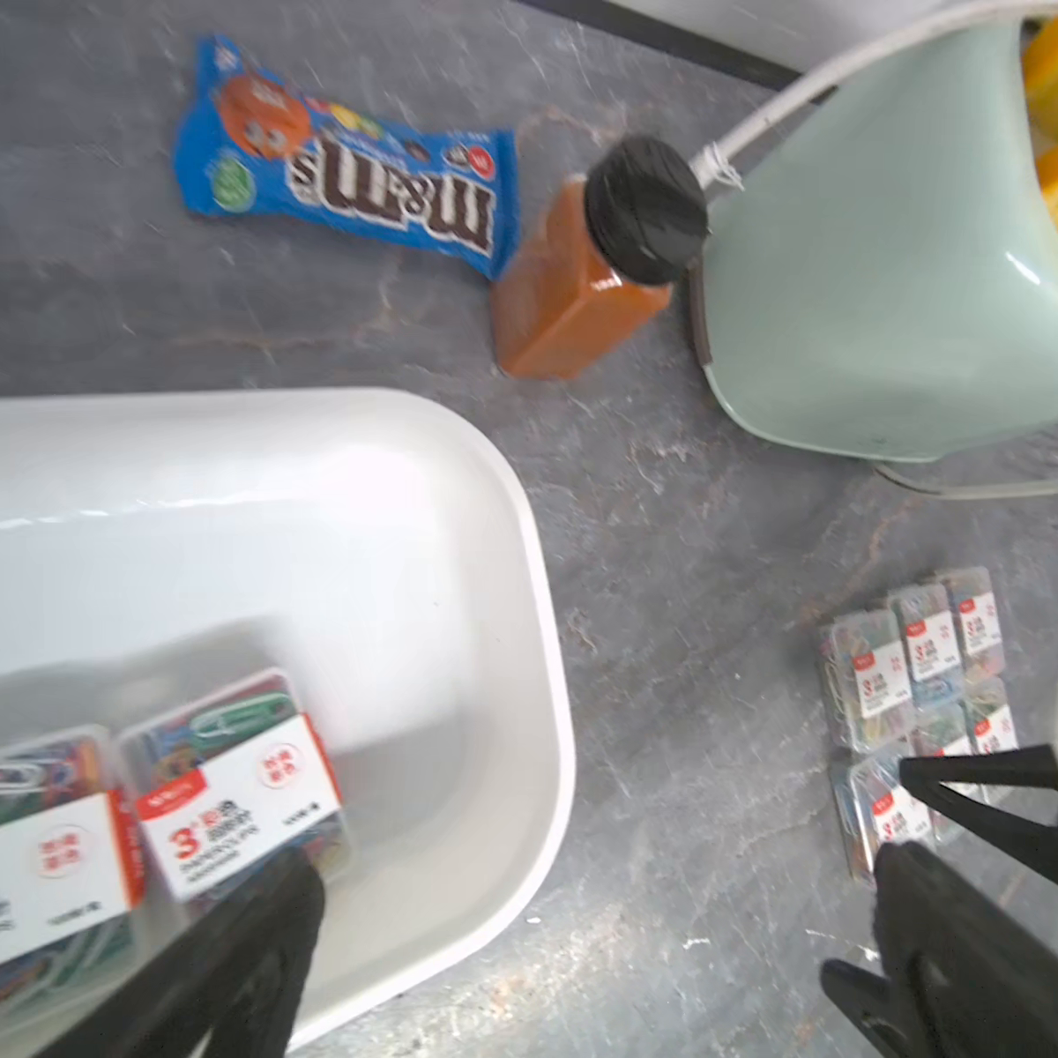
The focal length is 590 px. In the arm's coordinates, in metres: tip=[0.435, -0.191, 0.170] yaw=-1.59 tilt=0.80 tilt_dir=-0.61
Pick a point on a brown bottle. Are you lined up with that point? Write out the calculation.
Brown bottle: at (599, 262)
Going straight down, the gripper lands at: (393, 736)
Gap right in the image ≈ 0.042 m
Gap up in the image ≈ 0.154 m
Image right, in the arm's axes = (cos(yaw), sin(yaw)) = (cos(-1.59), sin(-1.59)) = (-0.019, -1.000)
Image up, in the arm's axes = (-sin(yaw), cos(yaw)) = (1.000, -0.019)
Move = gap right * image right + gap up * image up = 0.042 * (-0.019, -1.000) + 0.154 * (1.000, -0.019) = (0.153, -0.045) m
New position = tip + move = (0.435, -0.191) + (0.153, -0.045) = (0.588, -0.236) m
Distance to move = sqrt(0.153^2 + (-0.045)^2) = 0.159 m
Lined up (within 0.02 m)? 0.159 >= 0.02, so no
